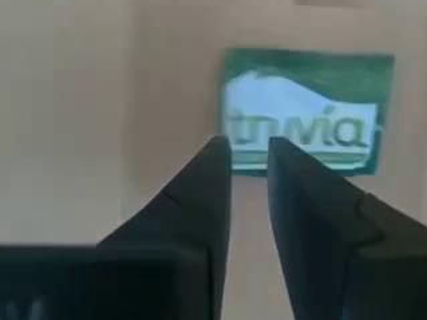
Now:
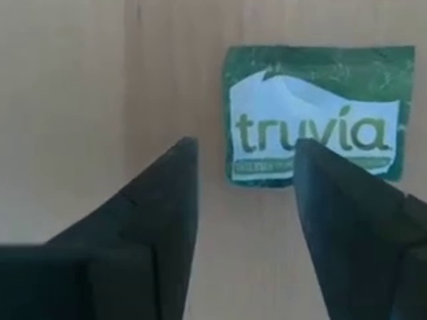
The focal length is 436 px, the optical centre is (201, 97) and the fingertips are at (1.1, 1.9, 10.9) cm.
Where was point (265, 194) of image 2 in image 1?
[254, 182]
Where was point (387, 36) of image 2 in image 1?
[370, 45]
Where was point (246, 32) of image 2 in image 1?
[245, 35]
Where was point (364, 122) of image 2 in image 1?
[345, 121]
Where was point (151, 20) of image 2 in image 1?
[157, 21]
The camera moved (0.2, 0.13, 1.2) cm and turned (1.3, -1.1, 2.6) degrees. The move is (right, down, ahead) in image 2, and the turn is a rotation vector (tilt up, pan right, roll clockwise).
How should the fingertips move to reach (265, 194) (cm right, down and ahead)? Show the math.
In image 1: (254, 182)
Lens distortion: small
Without the rotation = (254, 182) rotated by (-1.3, 1.1, -2.6) degrees = (267, 190)
Disparity in y = 190 - 194 = -4 px, too small to triangulate
Depth: about 11.7 cm
Right of the camera = (x - centre x) * depth / focal length = (265 - 201) * 11.7 / 436 = 1.7 cm
Down from the camera = (y - centre y) * depth / focal length = (194 - 97) * 11.7 / 436 = 2.6 cm
From the fingertips = (right, down, depth) - fingertips = (1.7, 2.6, 11.7) - (1.1, 1.9, 10.9) = (0.6, 0.7, 0.8) cm
Would the fingertips close on that exact spot? yes
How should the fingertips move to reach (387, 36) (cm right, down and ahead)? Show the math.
In image 1: (370, 45)
Lens distortion: small, but the point shifts too little to triangulate reliably
Depth: about 11.5 cm
Right of the camera = (x - centre x) * depth / focal length = (387 - 201) * 11.5 / 436 = 4.9 cm
Down from the camera = (y - centre y) * depth / focal length = (36 - 97) * 11.5 / 436 = -1.6 cm
From the fingertips = (right, down, depth) - fingertips = (4.9, -1.6, 11.5) - (1.1, 1.9, 10.9) = (3.8, -3.5, 0.6) cm
Would the fingertips close on that exact spot? no
